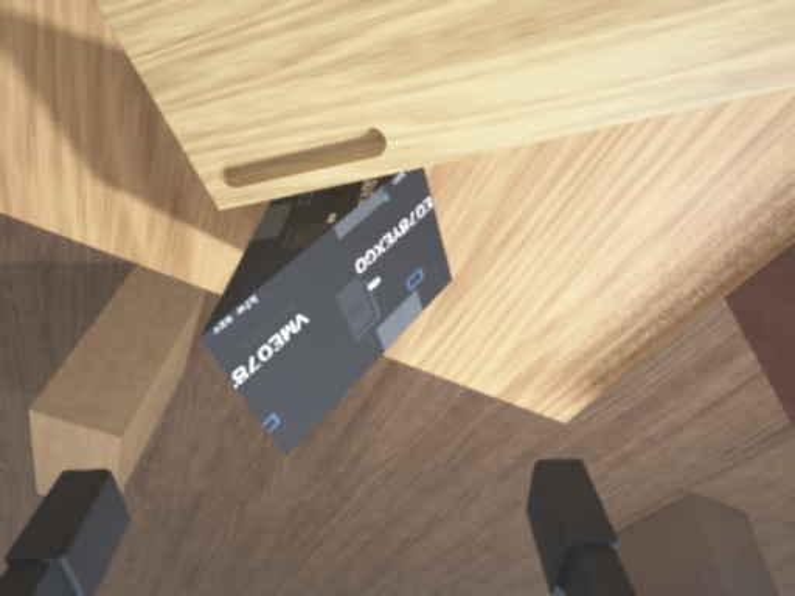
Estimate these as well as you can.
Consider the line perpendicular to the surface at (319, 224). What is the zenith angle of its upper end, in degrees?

90 degrees.

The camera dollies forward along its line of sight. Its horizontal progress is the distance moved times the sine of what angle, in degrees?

43 degrees.

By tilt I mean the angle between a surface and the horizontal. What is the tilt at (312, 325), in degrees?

56 degrees.

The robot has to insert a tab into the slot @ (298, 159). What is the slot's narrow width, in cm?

1.0 cm.

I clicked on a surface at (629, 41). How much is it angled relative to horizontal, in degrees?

0 degrees.

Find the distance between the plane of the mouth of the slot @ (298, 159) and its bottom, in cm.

0.5 cm.

